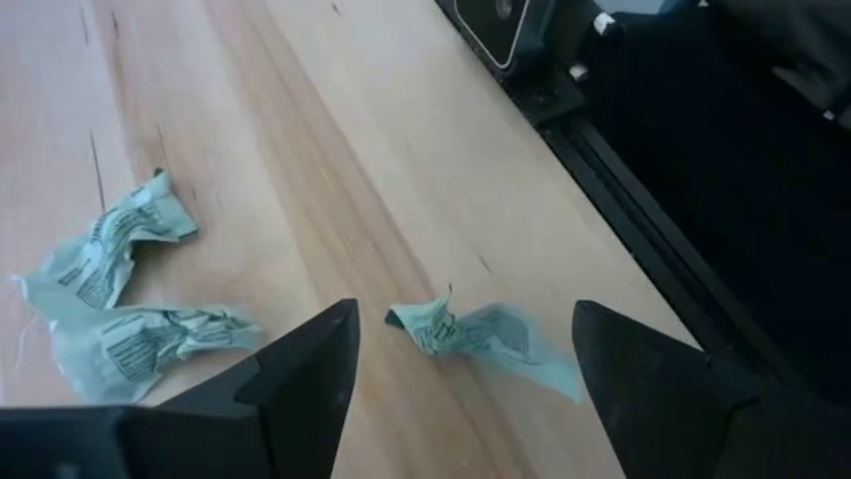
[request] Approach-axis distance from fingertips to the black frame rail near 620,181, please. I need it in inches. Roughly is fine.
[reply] About 2 in
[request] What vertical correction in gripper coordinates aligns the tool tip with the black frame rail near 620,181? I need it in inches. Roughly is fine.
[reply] 1 in up
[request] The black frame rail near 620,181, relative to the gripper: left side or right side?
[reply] Right
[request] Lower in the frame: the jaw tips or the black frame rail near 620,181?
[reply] The jaw tips
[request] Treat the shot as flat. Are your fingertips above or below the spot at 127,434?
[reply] Above
